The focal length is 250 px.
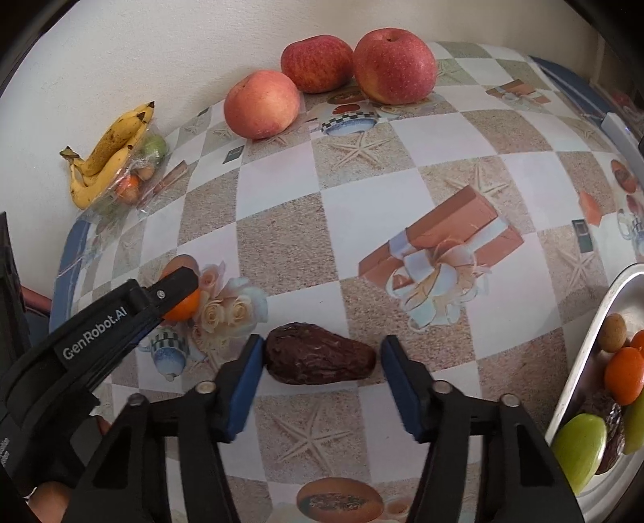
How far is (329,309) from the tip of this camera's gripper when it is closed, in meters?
0.021

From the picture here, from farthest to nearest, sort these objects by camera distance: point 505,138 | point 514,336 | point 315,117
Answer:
point 315,117
point 505,138
point 514,336

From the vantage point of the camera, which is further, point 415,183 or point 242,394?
point 415,183

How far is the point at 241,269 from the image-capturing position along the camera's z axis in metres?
0.164

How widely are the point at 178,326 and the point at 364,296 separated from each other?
0.144 meters

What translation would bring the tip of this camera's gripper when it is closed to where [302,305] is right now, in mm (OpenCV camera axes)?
(-12, -20, 15)

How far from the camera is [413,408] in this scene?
66 mm

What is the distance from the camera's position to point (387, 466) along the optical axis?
0.103 metres

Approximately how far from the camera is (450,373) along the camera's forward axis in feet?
0.361

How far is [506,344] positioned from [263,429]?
5.92 inches

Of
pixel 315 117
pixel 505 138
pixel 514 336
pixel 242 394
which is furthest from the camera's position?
pixel 315 117

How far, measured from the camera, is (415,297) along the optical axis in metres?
0.127

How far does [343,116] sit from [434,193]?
11.6cm

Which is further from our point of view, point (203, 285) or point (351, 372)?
point (203, 285)

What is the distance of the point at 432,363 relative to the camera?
0.115 metres

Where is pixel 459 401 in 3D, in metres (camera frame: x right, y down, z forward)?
(0.044, 0.040, 0.062)

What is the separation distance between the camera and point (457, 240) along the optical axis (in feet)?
0.412

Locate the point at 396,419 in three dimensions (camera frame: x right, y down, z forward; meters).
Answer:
(0.040, 0.076, 0.111)

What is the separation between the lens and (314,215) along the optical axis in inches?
6.16

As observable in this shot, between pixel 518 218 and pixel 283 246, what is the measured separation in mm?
155

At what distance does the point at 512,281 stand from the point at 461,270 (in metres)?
0.035

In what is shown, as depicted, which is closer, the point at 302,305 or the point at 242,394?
the point at 242,394

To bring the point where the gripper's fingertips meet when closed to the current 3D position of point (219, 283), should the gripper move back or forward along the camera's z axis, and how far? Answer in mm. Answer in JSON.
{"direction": "forward", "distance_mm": 37}

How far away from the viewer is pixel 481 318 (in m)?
0.112

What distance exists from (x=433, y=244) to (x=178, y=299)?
157 millimetres

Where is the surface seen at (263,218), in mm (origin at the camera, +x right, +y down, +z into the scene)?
(-40, -41, 168)

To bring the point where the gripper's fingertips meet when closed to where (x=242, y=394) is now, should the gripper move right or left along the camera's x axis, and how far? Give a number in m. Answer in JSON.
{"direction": "left", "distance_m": 0.028}
